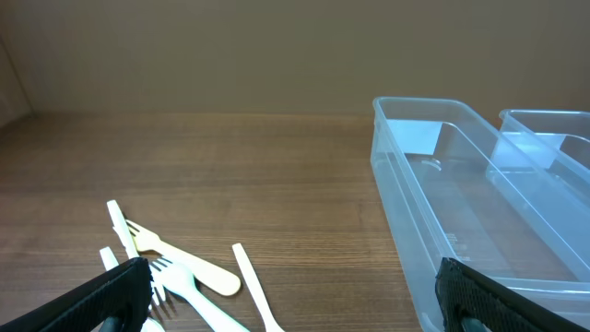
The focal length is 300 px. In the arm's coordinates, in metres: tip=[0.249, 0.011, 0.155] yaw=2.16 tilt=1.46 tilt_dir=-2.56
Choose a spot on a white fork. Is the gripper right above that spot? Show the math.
White fork: at (175, 275)
Where the gripper would land: below the picture
Gap right in the picture ≈ -0.103 m
Gap up in the picture ≈ 0.111 m
Picture right, in the arm's axes = (cos(yaw), sin(yaw)) = (cos(2.16), sin(2.16)) = (-0.556, 0.831)
Picture up, in the arm's axes = (-sin(yaw), cos(yaw)) = (-0.831, -0.556)
Move = gap right × picture right + gap up × picture up = -0.103 × (-0.556, 0.831) + 0.111 × (-0.831, -0.556) = (-0.035, -0.147) m
Goal = tip + move = (0.249, 0.011) + (-0.035, -0.147) = (0.214, -0.136) m
Length of the move = √((-0.035)² + (-0.147)²) = 0.151 m
Lined up (within 0.02 m)? 0.151 ≥ 0.02, so no
